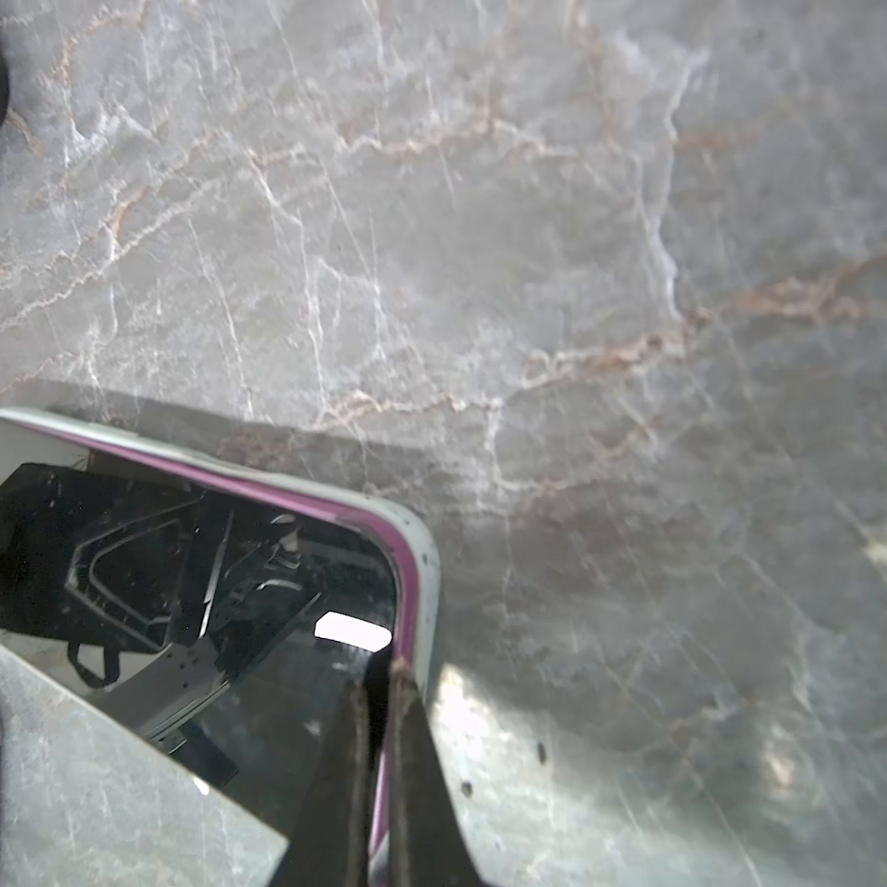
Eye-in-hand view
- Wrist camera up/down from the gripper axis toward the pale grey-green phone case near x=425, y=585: Up
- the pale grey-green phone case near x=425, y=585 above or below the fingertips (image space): Above
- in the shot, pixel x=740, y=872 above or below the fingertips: Below
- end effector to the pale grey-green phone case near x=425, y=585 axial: 1.8 cm
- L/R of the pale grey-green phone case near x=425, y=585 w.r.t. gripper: Right
